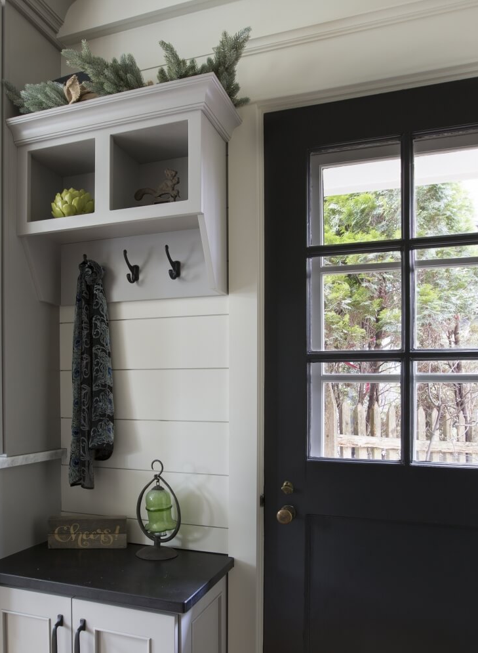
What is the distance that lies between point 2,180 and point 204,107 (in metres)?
0.69

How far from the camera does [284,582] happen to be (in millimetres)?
1497

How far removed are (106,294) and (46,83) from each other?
0.66 meters

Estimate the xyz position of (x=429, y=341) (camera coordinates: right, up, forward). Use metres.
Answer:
(0.52, -0.04, 1.38)

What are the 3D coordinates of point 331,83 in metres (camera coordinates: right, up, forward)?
(0.27, 0.71, 1.46)

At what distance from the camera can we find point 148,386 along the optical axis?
1.67 m

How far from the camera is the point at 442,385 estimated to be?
137 cm

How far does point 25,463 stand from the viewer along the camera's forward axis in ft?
5.30

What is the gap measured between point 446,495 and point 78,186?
152cm

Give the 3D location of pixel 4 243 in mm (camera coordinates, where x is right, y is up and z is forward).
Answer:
(-717, 255, 1578)

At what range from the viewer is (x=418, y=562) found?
4.49ft

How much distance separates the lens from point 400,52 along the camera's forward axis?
139 centimetres

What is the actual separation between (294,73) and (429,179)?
0.52 metres

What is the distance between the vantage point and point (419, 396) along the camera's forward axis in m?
1.39

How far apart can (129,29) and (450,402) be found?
1.59 meters

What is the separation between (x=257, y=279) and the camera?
5.03ft

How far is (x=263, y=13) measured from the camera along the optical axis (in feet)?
5.02

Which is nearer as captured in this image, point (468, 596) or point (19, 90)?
point (468, 596)

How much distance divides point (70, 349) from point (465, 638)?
146 cm

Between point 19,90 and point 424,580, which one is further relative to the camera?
point 19,90

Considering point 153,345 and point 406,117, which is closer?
point 406,117
